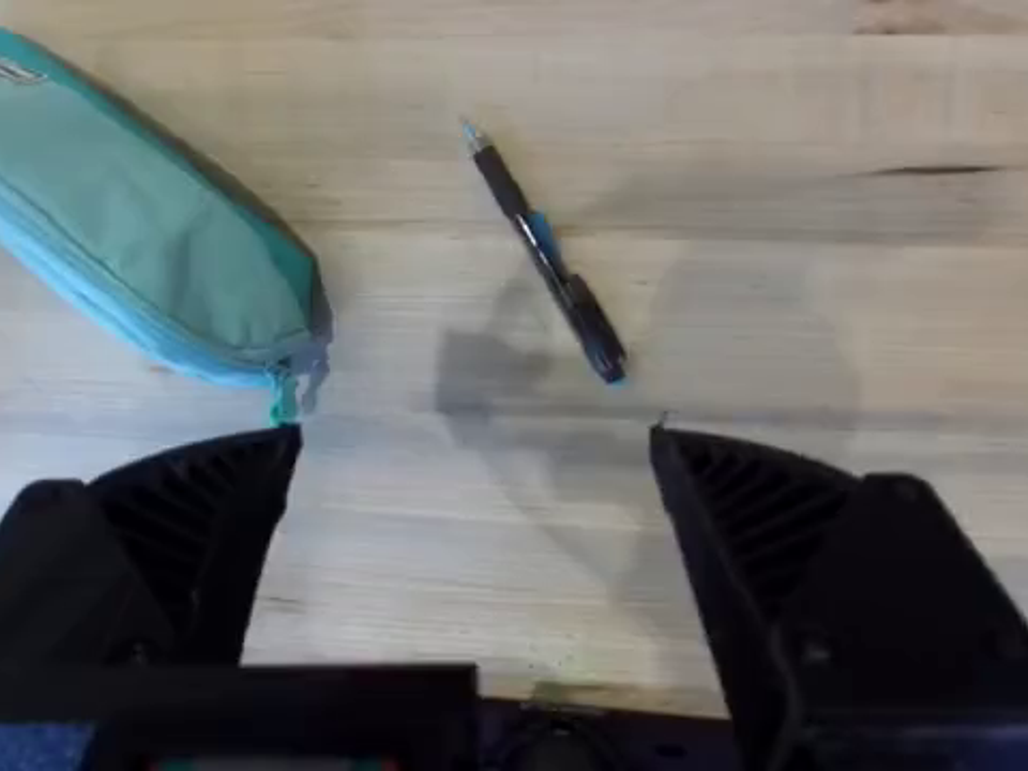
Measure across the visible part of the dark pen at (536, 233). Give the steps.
True span ≈ 14.0 cm
Endpoints: (475, 126), (620, 378)
Span in the image = √((620 − 475)² + (378 − 126)²) = 291 px
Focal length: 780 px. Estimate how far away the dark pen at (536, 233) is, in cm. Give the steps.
Distance = focal length × true span / span in the image = 780 × 14.0 / 291 = 37.5 cm
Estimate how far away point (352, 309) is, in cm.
39.8
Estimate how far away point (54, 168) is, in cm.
32.3
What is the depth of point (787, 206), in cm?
36.6
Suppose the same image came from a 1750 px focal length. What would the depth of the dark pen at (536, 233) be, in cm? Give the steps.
Distance = focal length × true span / span in the image = 1750 × 14.0 / 291 = 84.2 cm
